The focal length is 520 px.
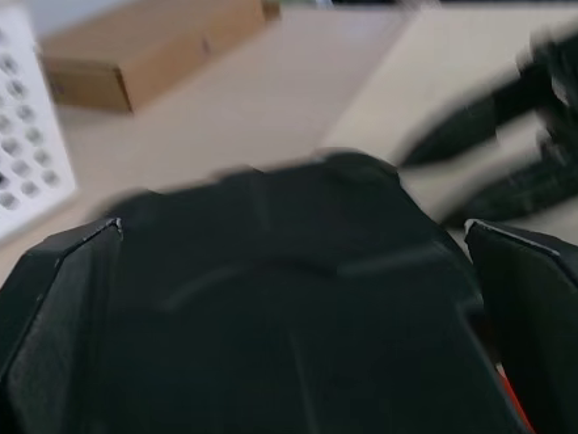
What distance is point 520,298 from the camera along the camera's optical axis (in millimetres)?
87

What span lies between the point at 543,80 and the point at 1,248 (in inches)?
11.91

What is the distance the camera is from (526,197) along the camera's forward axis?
0.20 metres

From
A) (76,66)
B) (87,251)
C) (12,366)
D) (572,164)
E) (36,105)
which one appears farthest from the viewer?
(76,66)

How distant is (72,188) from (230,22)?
335 mm

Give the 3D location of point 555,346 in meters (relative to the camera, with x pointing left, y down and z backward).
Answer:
(-0.038, 0.019, -0.077)

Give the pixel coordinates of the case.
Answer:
[292,327]

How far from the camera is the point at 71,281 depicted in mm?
73

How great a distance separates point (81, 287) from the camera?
0.251ft

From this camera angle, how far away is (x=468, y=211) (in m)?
0.22

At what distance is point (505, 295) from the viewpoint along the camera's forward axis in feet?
0.30

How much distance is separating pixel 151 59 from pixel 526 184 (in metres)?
0.38

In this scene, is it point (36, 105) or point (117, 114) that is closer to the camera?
point (36, 105)

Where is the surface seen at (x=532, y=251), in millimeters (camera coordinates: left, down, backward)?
(-38, 5, -83)

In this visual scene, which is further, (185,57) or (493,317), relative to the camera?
(185,57)

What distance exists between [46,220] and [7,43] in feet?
0.36

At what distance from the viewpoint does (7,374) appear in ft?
0.18

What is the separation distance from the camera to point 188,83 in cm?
53.7
